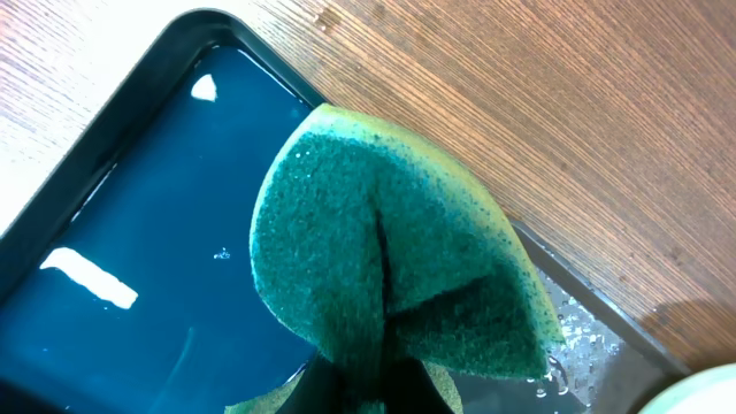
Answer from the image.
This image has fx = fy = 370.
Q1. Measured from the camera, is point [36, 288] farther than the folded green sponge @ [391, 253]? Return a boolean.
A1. True

